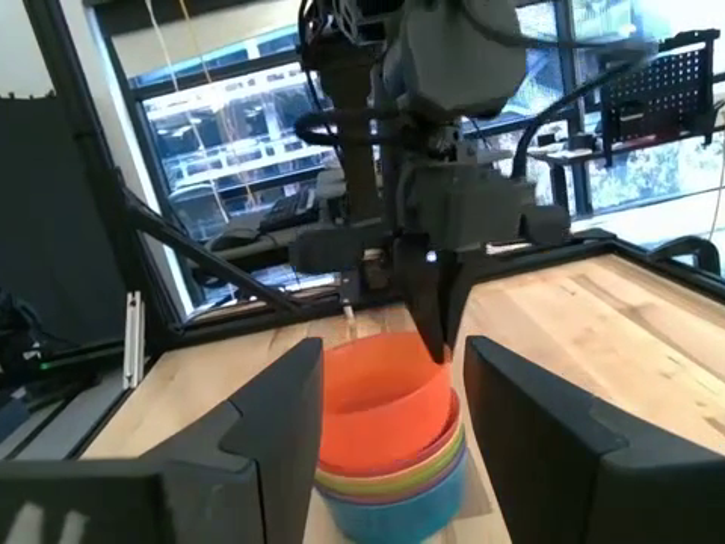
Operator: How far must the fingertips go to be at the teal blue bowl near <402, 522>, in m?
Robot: 0.247 meters
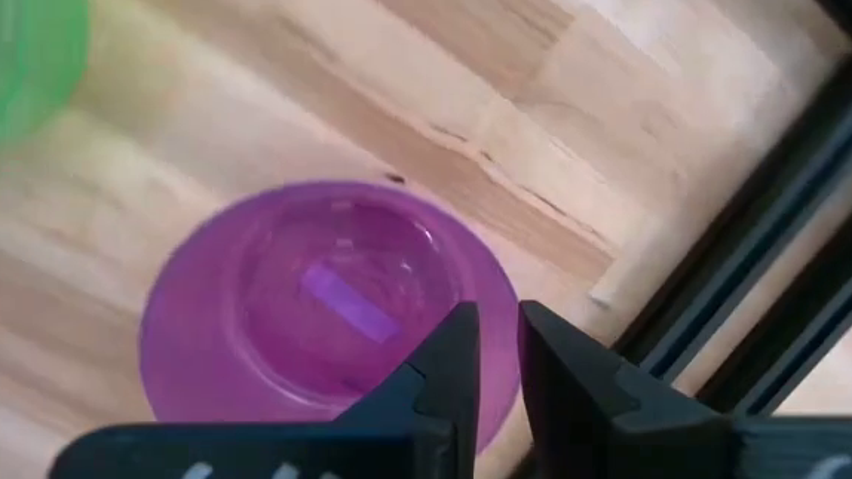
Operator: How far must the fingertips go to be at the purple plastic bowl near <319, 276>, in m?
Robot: 0.109 meters
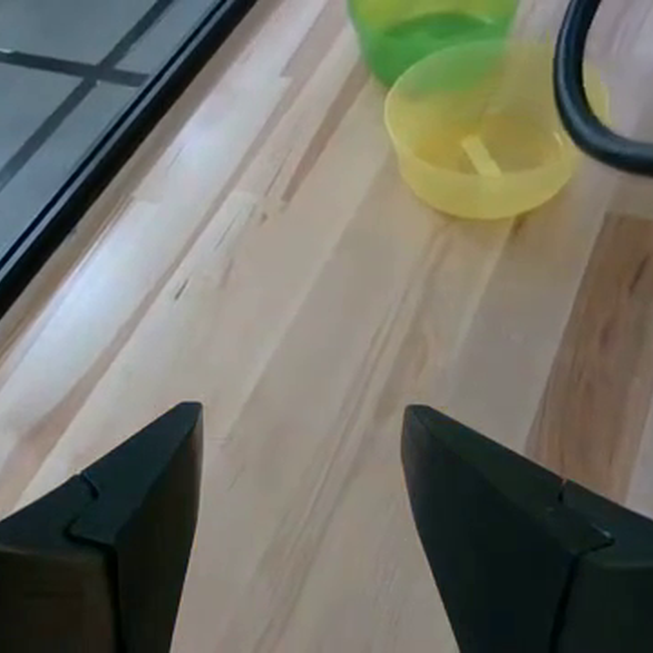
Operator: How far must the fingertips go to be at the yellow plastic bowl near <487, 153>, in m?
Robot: 0.317 meters
